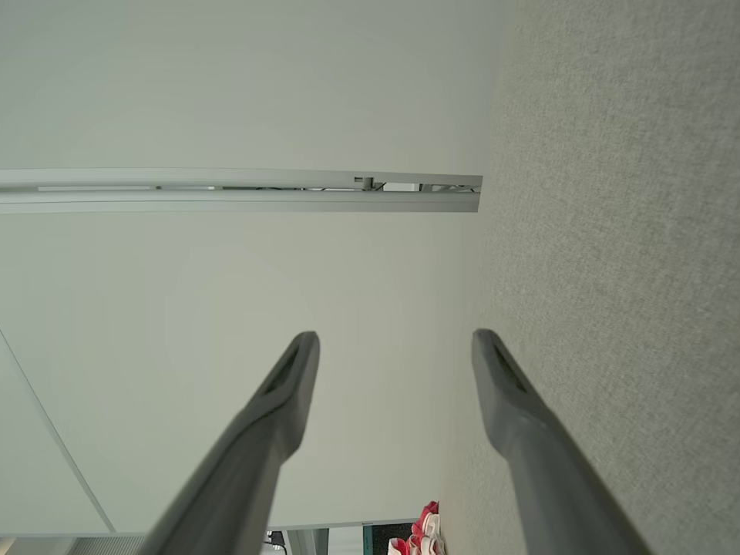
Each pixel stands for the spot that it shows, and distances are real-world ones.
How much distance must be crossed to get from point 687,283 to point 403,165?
1.928 feet

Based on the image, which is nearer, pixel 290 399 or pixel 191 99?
pixel 290 399

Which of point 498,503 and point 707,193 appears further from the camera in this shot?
point 498,503

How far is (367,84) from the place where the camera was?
1.997ft

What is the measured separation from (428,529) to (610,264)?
2.014 ft

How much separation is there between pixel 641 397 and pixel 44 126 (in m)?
0.842

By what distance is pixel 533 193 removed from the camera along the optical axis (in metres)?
0.244

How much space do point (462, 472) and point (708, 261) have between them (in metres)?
0.405

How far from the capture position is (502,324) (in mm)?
296

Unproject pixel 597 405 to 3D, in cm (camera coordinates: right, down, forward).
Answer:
(10.4, 5.9, 16.9)

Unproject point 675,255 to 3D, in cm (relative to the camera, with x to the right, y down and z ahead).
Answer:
(10.6, -0.8, 12.6)

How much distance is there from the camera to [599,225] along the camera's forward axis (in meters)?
0.170

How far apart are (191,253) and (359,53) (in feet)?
1.488

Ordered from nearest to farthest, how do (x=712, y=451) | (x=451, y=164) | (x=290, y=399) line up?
(x=290, y=399), (x=712, y=451), (x=451, y=164)

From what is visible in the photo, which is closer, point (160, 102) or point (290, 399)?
point (290, 399)

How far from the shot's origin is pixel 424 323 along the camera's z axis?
80.8 cm

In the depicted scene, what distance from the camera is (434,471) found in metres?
1.004

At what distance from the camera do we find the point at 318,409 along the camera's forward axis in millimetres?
889

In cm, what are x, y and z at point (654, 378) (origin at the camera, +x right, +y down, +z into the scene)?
(10.6, 3.8, 13.5)

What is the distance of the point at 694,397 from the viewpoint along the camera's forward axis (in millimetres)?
118

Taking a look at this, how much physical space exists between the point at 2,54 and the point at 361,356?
78.7 centimetres

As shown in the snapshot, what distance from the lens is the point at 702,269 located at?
0.115m

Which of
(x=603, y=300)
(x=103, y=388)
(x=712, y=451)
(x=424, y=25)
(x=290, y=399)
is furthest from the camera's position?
(x=103, y=388)
